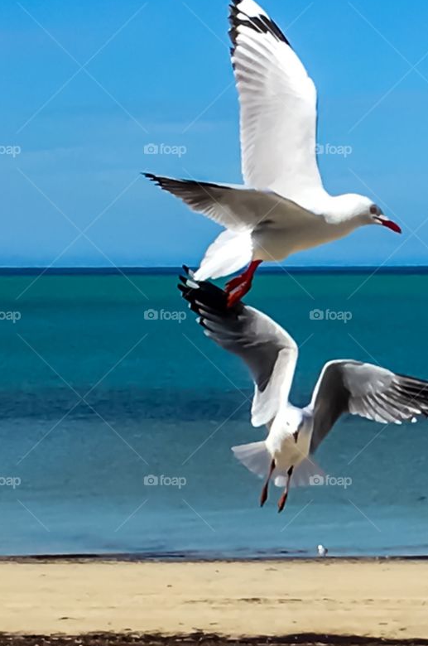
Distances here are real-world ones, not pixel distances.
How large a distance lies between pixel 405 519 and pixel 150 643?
1302 cm

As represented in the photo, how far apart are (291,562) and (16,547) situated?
5707mm

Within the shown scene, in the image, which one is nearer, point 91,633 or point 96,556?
point 91,633

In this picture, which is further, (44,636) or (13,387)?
(13,387)

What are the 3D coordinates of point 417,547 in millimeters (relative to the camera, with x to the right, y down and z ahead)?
(3559, 3912, 28518)

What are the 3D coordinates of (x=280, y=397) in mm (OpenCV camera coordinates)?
(171, 191, 4205)

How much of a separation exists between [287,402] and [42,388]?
2413 inches

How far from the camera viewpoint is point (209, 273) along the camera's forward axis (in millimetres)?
4114

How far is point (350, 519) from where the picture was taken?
1249 inches

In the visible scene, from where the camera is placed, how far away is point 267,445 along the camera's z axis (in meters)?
4.21

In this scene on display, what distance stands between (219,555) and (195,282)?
77.3ft

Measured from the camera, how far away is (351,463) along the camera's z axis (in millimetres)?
39959

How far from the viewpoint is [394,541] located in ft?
95.8

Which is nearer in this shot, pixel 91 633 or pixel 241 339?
pixel 241 339

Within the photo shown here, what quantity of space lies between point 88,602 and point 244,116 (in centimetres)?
1851

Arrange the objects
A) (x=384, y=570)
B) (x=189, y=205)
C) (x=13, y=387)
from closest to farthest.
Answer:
(x=189, y=205), (x=384, y=570), (x=13, y=387)

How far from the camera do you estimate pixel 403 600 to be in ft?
73.6

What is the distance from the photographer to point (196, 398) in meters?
57.1

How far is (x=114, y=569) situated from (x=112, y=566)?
46 cm

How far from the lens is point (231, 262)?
412cm

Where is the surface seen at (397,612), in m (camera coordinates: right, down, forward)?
(2.43, 3.82, 21.59)

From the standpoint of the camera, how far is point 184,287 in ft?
13.4

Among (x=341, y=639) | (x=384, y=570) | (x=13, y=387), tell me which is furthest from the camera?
(x=13, y=387)
